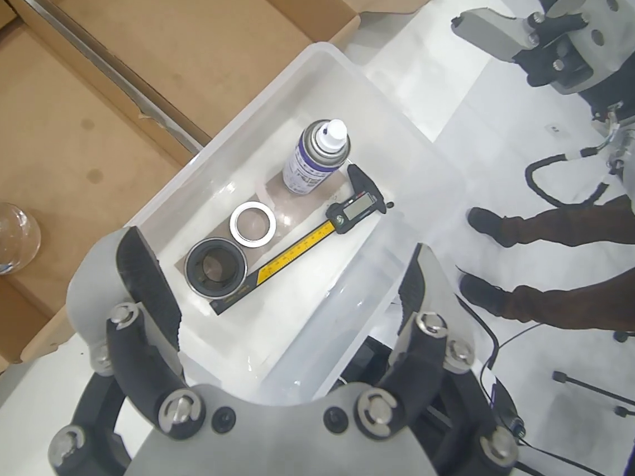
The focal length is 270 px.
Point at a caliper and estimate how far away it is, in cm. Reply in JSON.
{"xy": [295, 253], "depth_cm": 29.7}
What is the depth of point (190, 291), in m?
0.281
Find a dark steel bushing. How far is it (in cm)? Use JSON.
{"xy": [215, 268], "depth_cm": 24.3}
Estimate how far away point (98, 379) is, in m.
0.079
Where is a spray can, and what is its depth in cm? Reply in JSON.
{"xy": [315, 158], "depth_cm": 21.9}
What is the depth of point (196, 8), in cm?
31.2
